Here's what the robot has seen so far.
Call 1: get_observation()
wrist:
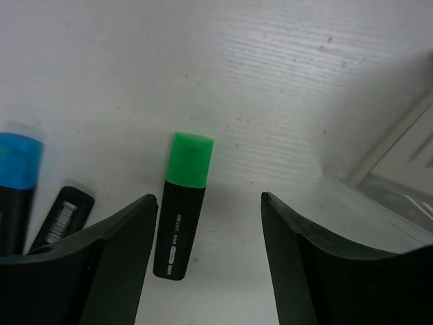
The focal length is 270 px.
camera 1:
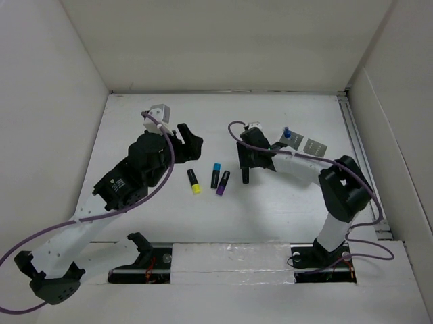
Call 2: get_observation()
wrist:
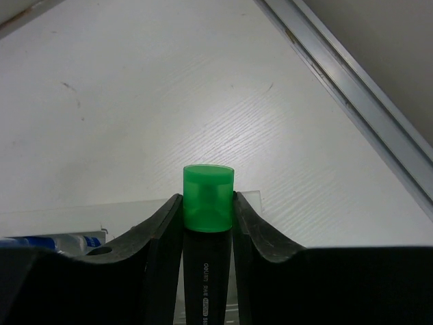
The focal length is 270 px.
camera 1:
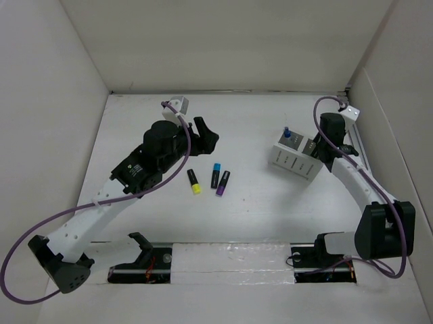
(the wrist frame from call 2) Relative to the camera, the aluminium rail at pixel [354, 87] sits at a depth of 313 millimetres.
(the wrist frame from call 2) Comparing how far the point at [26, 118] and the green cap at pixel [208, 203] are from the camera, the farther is the point at [26, 118].
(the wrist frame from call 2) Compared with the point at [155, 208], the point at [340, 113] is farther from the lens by 131 millimetres.
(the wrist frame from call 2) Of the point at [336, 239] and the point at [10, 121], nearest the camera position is the point at [336, 239].
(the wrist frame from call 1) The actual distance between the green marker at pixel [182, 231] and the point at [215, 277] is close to 51 millimetres.
